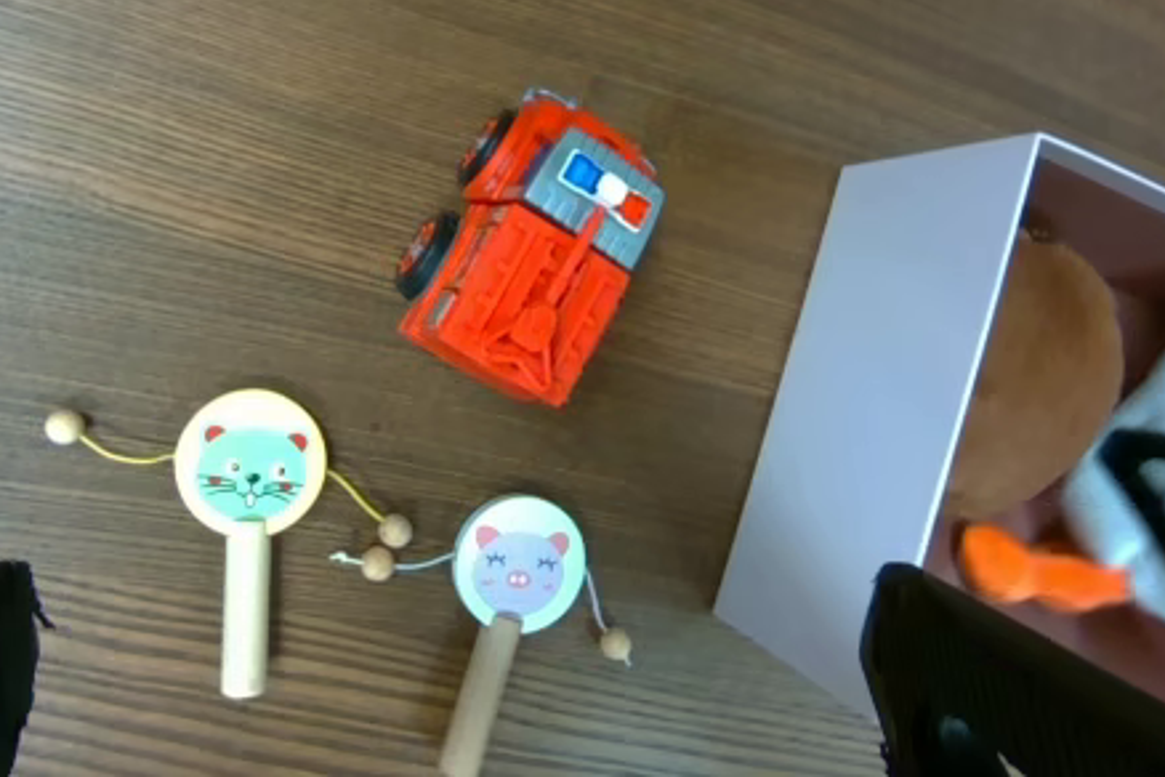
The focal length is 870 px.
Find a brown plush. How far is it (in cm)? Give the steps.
Position in the image: (1049, 381)
Edge pixels: (1015, 504), (1084, 258)
Span in pixels = sqrt((1084 - 1015)^2 + (504 - 258)^2) = 255 px
True span: about 9.1 cm
Distance = focal length * true span / span in pixels = 870 * 9.1 / 255 = 31.0 cm
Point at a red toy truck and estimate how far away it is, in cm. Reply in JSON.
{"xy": [512, 272], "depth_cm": 25.0}
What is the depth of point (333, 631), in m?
0.31
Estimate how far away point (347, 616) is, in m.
0.31
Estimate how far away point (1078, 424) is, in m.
0.30
